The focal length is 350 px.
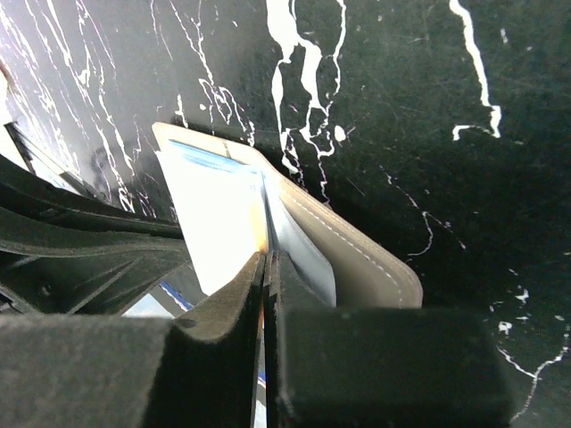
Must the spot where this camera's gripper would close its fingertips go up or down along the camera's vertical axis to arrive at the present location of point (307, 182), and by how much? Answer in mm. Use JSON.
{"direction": "up", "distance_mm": 29}

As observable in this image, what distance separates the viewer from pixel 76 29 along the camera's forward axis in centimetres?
20.4

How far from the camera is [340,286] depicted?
12.2 cm

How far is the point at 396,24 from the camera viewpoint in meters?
0.080

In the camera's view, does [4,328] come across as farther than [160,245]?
No

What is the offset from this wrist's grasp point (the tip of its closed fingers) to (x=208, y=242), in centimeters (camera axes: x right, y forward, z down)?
(-2.9, 1.6, -0.5)

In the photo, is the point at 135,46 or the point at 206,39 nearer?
the point at 206,39

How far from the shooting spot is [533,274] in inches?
3.37

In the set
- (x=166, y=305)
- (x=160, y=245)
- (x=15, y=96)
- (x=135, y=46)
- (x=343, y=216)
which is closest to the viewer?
(x=343, y=216)

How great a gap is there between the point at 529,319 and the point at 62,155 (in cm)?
45.9

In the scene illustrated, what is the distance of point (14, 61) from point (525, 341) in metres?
0.452

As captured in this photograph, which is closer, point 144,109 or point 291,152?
point 291,152

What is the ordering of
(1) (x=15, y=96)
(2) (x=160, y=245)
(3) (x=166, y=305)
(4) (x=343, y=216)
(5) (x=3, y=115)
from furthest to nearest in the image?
(5) (x=3, y=115)
(1) (x=15, y=96)
(3) (x=166, y=305)
(2) (x=160, y=245)
(4) (x=343, y=216)

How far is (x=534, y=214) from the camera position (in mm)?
79

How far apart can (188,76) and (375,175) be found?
92mm

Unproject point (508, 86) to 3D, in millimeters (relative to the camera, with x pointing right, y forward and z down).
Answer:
(45, 71, -27)

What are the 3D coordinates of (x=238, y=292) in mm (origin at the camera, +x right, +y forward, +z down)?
(-13, 95, 20)

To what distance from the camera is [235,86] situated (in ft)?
0.424

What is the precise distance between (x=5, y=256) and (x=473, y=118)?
17.9 centimetres

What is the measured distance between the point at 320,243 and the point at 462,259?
4.4 cm

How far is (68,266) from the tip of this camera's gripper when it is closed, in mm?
99

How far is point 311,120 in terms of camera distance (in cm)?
11.2

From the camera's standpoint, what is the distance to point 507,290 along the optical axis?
0.303 ft

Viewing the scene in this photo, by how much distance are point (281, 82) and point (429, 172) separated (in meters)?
0.055

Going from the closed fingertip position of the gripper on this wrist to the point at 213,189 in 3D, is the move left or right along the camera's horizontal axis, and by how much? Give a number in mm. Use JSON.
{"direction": "left", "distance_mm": 22}

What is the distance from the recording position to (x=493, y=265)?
0.092 meters

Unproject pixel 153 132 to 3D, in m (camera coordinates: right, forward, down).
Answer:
(-0.075, 0.198, -0.048)
